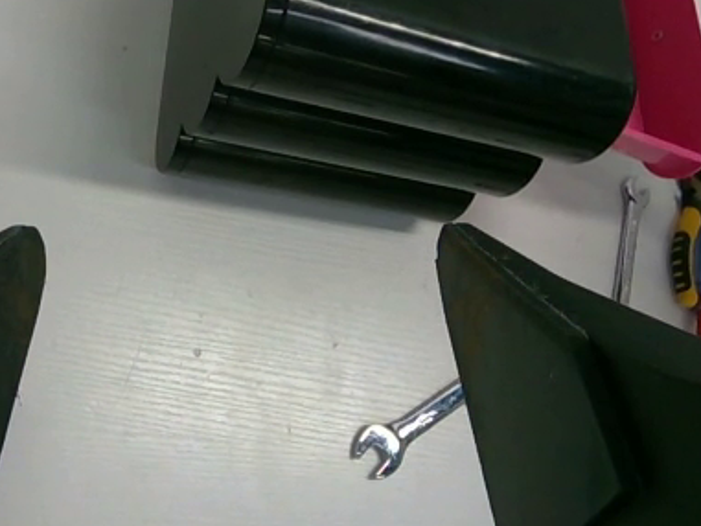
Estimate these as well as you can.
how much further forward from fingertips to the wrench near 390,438 Roughly 5.4 centimeters.
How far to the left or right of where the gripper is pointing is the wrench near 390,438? 7.8 centimeters right.
